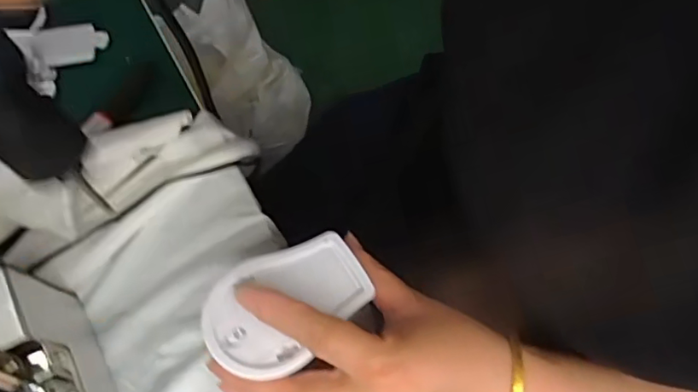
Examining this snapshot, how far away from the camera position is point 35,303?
331mm

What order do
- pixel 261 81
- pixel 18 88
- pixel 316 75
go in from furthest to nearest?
pixel 316 75, pixel 261 81, pixel 18 88

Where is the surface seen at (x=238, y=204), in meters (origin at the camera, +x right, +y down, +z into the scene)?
(-0.072, 0.006, 0.371)

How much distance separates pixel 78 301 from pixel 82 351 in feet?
0.101

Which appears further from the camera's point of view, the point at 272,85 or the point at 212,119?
the point at 272,85

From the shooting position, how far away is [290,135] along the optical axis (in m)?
1.034

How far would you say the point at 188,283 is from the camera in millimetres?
349

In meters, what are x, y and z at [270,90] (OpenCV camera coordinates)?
(-0.130, -0.177, 0.961)

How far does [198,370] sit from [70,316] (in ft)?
0.268

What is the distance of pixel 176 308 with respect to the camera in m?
0.345

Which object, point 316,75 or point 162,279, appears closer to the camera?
point 162,279

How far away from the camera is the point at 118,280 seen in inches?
13.82

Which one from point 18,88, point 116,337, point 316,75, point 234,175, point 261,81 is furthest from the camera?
point 316,75

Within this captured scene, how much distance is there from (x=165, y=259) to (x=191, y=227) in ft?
0.084

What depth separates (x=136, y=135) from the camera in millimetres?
360

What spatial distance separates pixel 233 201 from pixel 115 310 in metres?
0.097

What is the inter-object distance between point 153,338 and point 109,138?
0.417 feet

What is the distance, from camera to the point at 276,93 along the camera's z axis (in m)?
0.975

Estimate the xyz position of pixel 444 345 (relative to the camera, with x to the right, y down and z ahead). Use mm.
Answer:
(48, 76, 277)

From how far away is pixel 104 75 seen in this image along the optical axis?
1.368 feet

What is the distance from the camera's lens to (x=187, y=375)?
33.4 cm

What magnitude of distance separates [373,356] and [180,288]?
0.142m
